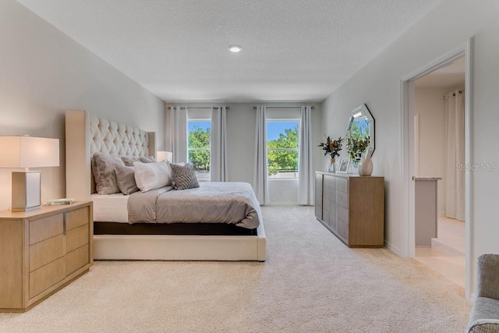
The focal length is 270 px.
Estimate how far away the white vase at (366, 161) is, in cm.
357.0
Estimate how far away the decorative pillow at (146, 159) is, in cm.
437.1
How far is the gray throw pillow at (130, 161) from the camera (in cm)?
388.5
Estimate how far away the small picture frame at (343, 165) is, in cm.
482.8
